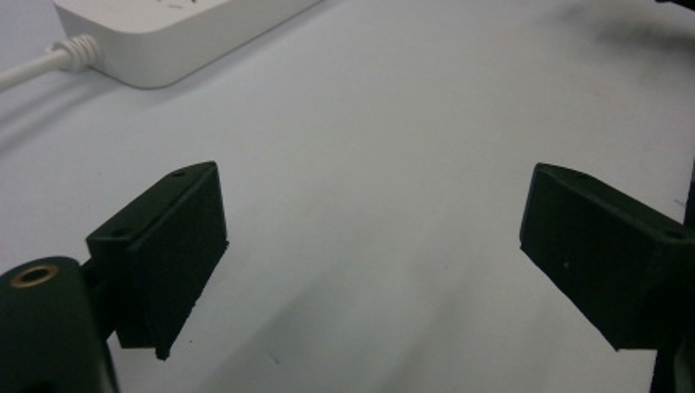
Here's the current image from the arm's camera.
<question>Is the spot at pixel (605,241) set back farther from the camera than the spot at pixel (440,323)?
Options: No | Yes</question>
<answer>No</answer>
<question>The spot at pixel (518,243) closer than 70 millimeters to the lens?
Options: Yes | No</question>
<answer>No</answer>
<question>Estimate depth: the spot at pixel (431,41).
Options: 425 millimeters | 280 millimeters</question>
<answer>280 millimeters</answer>
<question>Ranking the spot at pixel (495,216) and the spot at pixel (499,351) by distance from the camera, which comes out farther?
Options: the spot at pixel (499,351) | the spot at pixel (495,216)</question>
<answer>the spot at pixel (495,216)</answer>
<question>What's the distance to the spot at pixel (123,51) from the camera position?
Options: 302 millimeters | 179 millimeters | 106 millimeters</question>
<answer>179 millimeters</answer>
